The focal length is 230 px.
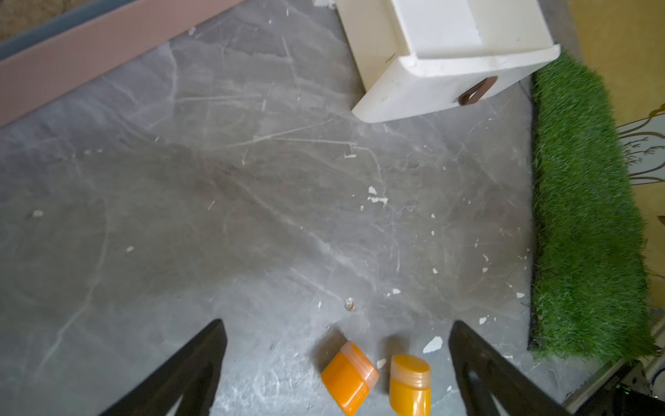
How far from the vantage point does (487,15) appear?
326 millimetres

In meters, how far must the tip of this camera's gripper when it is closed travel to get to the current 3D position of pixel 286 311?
0.103

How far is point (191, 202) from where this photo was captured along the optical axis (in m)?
0.171

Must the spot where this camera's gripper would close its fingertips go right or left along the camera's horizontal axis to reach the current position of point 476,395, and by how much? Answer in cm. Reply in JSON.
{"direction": "right", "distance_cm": 4.8}

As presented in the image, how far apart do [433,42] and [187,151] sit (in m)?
0.313

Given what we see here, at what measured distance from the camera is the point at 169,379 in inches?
2.65

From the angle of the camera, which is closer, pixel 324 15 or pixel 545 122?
pixel 324 15

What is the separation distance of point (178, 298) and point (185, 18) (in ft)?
0.631

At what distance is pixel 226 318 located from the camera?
0.168 metres

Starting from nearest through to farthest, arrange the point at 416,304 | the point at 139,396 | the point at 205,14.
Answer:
the point at 139,396
the point at 205,14
the point at 416,304

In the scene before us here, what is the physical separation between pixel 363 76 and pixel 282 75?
0.082 metres

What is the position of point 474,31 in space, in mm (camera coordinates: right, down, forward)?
(205, -234, 340)

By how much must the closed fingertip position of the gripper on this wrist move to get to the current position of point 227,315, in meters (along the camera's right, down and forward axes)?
(-0.078, 0.027, 0.074)

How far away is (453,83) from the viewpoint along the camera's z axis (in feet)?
0.712

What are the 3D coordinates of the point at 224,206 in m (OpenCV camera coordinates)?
(-0.085, 0.003, 0.180)

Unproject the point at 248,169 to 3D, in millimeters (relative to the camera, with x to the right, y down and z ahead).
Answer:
(-70, -25, 191)

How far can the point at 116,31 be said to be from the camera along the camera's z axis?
0.143 meters

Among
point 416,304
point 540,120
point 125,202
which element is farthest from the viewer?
point 540,120

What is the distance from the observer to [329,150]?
0.223 meters

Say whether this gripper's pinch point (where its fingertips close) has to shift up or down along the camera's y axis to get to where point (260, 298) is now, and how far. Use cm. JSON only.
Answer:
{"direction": "down", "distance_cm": 1.9}

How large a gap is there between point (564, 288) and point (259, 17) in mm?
483

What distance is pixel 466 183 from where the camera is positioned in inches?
11.50

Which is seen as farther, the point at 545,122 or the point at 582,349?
the point at 545,122

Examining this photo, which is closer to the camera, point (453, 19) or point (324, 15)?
point (324, 15)

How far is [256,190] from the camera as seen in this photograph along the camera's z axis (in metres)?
0.190

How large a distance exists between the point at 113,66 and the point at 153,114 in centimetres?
3.5

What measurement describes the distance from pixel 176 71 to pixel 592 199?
60.1 centimetres
